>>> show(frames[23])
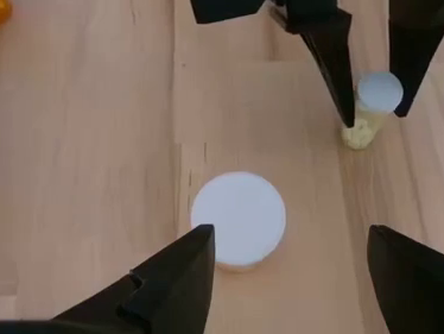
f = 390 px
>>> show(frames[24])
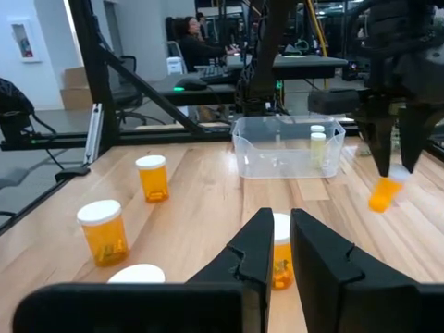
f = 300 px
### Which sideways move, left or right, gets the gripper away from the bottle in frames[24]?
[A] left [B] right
A

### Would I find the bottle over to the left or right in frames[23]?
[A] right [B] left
A

